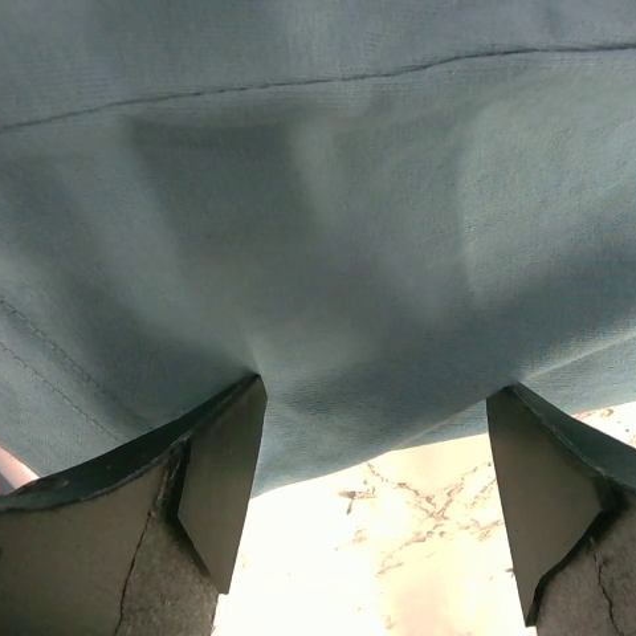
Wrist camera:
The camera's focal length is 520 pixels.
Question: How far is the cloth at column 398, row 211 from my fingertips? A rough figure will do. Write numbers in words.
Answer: Two inches

